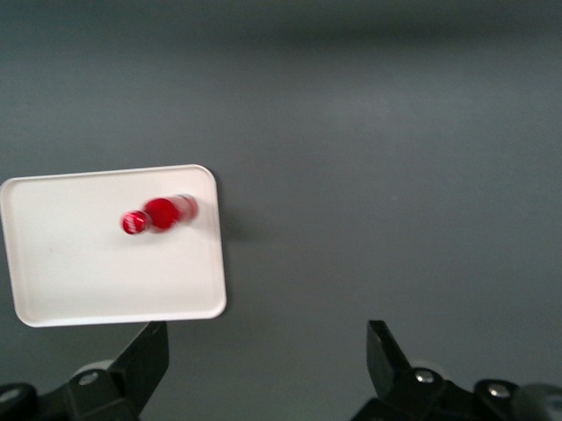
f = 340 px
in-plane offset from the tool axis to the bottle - Left by 6 inches and up by 0 inches.
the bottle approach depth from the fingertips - 12 inches.
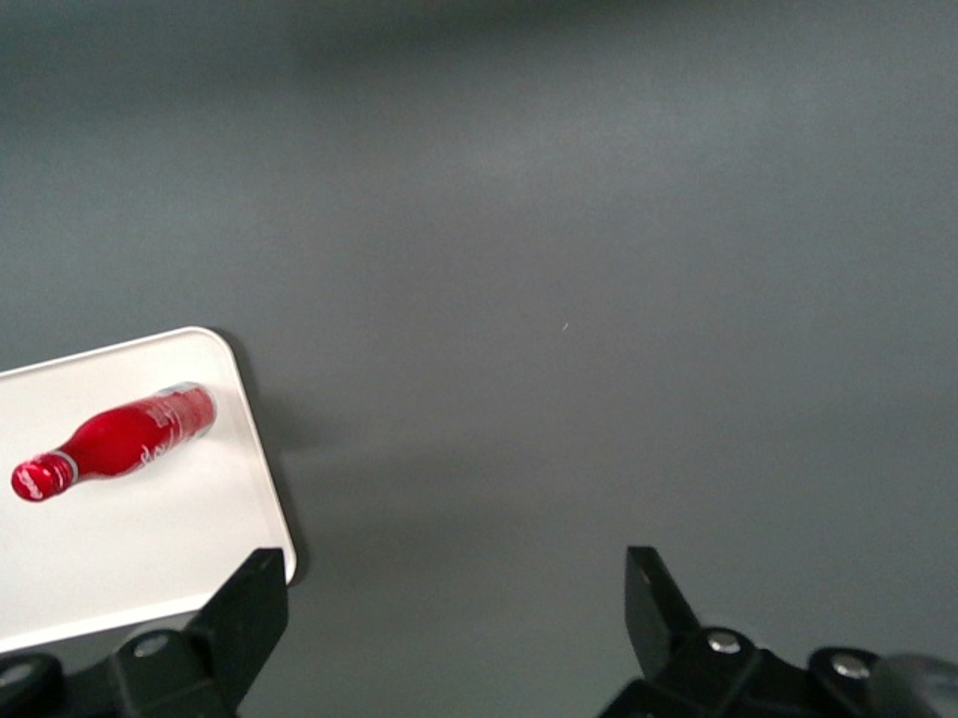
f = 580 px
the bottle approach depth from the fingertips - 11 inches.
